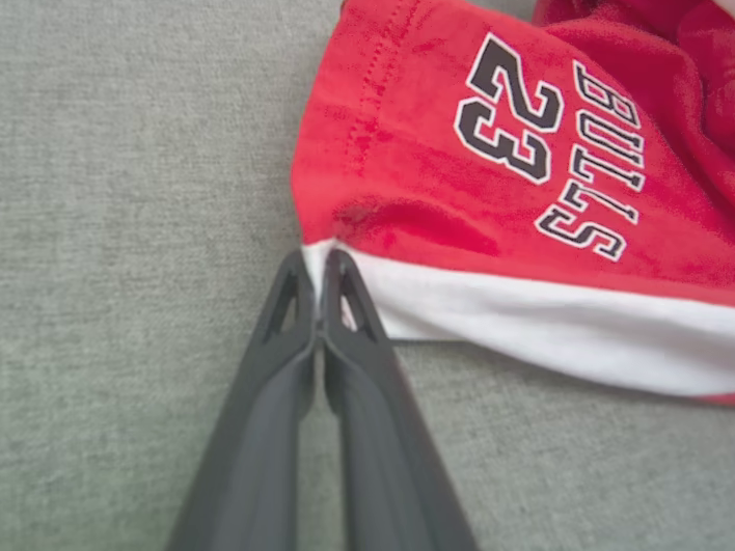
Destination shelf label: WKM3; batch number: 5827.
The white hem located at x=498, y=320 is how far from the camera? Measure in inches. Round it. Digits only. 5
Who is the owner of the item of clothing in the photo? The photo does not show who owns the item of clothing.
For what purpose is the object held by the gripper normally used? It is normally worn on the body as clothing.
Looking at this photo, what's the depth of point x=613, y=244? Measure in inches. Round it. Digits only. 6
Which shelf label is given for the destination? The destination shelf label is WKM3.
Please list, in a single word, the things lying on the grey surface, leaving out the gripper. Garment
Depth reading at point x=138, y=313? Measure in inches. Round it. Digits only. 4
